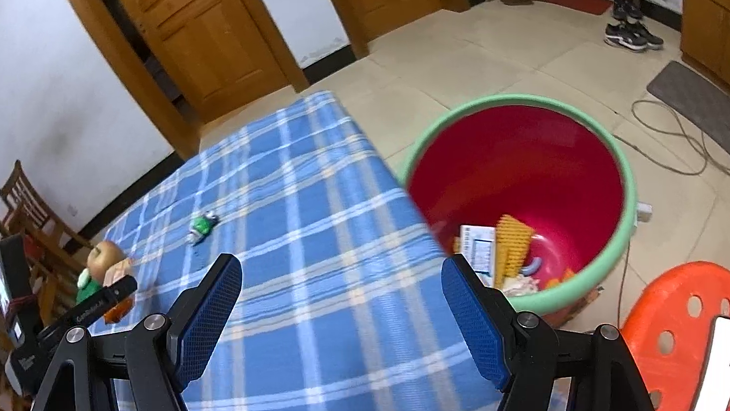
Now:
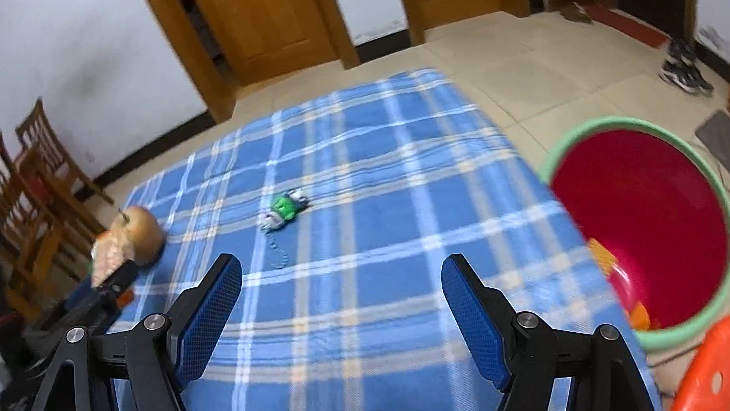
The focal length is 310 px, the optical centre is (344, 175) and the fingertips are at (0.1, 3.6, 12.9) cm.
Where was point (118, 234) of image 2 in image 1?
[93, 265]
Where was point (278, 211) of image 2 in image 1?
[196, 228]
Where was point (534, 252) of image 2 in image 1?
[370, 234]
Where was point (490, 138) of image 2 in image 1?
[352, 144]
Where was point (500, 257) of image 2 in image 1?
[341, 241]
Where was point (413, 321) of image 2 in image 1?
[275, 295]
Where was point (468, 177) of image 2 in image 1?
[329, 180]
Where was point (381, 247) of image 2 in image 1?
[260, 244]
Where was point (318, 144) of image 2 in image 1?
[230, 173]
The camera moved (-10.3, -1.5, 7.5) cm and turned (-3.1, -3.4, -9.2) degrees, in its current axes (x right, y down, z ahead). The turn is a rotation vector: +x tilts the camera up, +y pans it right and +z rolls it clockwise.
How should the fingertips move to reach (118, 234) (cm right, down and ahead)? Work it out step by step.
In image 1: (93, 265)
Lens distortion: too large to triangulate
Estimated depth: about 22.9 cm
Right of the camera: about -21.2 cm
Down from the camera: about 5.5 cm
From the fingertips = (right, down, depth) - fingertips = (-21.2, 5.5, 22.9) - (0.1, 3.6, 12.9) = (-21.3, 1.9, 10.0) cm
If I closed now, would that point be between the fingertips? no
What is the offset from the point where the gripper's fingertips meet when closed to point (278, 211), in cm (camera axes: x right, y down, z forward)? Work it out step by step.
In image 1: (196, 228)
Lens distortion: too large to triangulate
Estimated depth: about 27.5 cm
Right of the camera = (x - centre x) * depth / focal length = (278 - 344) * 27.5 / 310 = -5.9 cm
Down from the camera = (y - centre y) * depth / focal length = (211 - 175) * 27.5 / 310 = 3.2 cm
From the fingertips = (right, down, depth) - fingertips = (-5.9, 3.2, 27.5) - (0.1, 3.6, 12.9) = (-6.0, -0.4, 14.6) cm
If I closed now, would that point be between the fingertips? no
